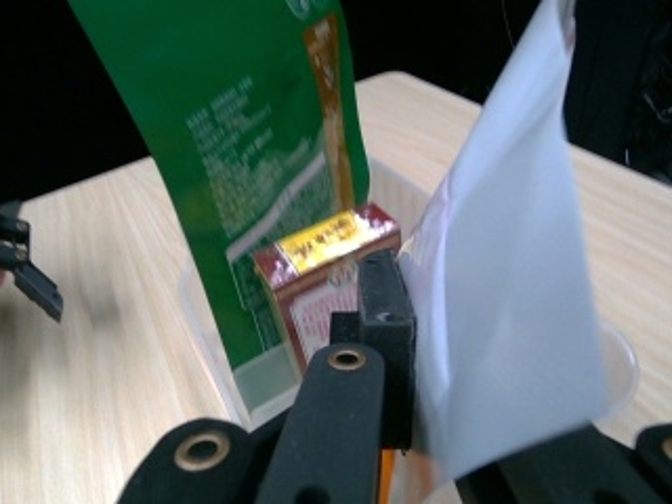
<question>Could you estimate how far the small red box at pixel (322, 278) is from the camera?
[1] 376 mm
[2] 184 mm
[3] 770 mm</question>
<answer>[2]</answer>
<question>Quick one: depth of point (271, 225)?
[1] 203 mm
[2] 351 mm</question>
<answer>[1]</answer>
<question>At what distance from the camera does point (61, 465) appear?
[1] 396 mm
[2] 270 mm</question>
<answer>[2]</answer>
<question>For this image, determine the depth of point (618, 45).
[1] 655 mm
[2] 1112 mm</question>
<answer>[2]</answer>
